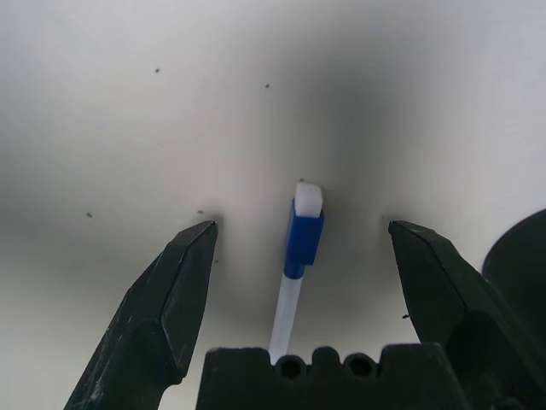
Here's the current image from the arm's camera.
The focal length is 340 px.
Question: Looking at this photo, what's the depth of the spot at pixel x=468, y=332 (cm)? Leave out the unit.
Answer: 7.8

Question: Tell me how far into the scene the spot at pixel x=241, y=167 sits, measured from the camera. Measure in cm. Leave out the unit.
Answer: 11.9

Question: Say how much deeper the spot at pixel x=258, y=312 sits than the spot at pixel x=371, y=203. Measure in cm. Leave out the unit.
Answer: 3.3

Question: Please tell me the depth of the spot at pixel x=314, y=348 as seen from the camera. Measure in cm. Leave out the unit.
Answer: 17.7

Question: Depth estimate for the spot at pixel x=129, y=364, please. Measure in cm. Leave out the unit.
Answer: 6.8

Question: Estimate how far from the lens the spot at pixel x=25, y=56 is. Measure in cm. Leave out the unit.
Answer: 9.8

